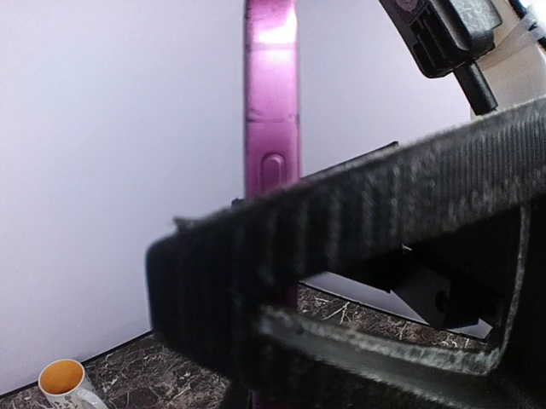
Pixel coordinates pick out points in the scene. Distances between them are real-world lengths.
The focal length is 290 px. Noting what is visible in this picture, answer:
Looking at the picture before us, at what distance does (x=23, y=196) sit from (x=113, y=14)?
0.41 m

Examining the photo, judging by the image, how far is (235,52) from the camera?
2.427 feet

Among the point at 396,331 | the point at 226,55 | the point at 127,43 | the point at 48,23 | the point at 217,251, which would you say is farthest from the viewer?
the point at 226,55

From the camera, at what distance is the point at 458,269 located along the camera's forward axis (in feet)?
0.26

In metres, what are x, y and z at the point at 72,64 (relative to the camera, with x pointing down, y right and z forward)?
(-0.278, -0.377, 0.440)

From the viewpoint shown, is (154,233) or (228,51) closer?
(154,233)

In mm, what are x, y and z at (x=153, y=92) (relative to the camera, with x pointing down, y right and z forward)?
(-255, -251, 591)

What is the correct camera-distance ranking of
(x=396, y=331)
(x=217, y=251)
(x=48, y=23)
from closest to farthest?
1. (x=217, y=251)
2. (x=48, y=23)
3. (x=396, y=331)

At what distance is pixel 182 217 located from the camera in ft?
2.32

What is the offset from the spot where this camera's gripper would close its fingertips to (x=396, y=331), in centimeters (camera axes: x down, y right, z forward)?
(24.8, 31.3, 52.5)

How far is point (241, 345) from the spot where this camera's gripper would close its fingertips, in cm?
6.5

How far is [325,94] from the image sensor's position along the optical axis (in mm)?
756

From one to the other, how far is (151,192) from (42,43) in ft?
1.34

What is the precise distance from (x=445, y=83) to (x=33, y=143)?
85.7cm

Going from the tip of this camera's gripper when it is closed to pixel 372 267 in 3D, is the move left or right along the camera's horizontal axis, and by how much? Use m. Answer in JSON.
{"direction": "right", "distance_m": 0.044}

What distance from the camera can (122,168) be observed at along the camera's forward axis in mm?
568

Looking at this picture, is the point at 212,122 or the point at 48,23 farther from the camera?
the point at 212,122

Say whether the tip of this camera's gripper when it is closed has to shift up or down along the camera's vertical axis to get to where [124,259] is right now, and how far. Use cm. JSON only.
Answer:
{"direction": "down", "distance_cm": 6.5}

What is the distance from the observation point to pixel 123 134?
0.56m

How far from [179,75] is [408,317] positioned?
0.85 metres

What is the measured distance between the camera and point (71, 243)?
1.629 feet

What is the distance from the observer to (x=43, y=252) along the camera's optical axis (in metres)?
0.45

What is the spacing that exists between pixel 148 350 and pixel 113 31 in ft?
2.31

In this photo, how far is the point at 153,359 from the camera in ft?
1.79

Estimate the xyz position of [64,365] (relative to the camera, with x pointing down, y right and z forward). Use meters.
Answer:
(0.272, -0.344, 0.365)

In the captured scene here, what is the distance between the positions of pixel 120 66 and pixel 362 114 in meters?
0.58

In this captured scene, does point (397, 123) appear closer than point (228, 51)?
Yes
